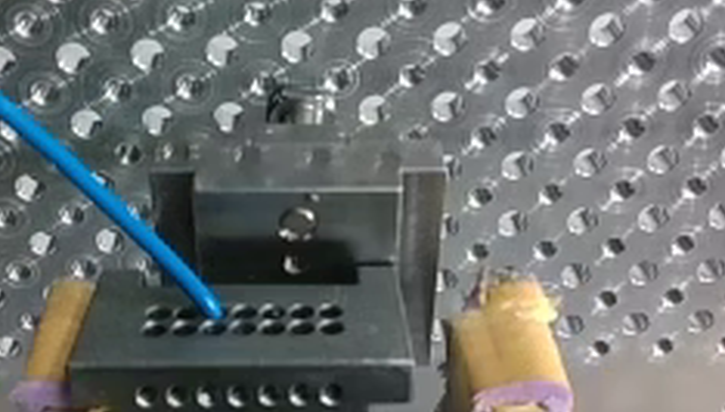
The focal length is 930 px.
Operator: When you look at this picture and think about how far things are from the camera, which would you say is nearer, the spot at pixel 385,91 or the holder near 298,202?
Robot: the holder near 298,202
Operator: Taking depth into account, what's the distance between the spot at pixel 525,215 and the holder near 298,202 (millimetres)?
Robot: 169 millimeters
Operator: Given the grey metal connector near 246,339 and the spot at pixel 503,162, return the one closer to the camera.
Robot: the grey metal connector near 246,339
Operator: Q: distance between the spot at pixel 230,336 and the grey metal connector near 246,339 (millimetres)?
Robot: 2 millimeters
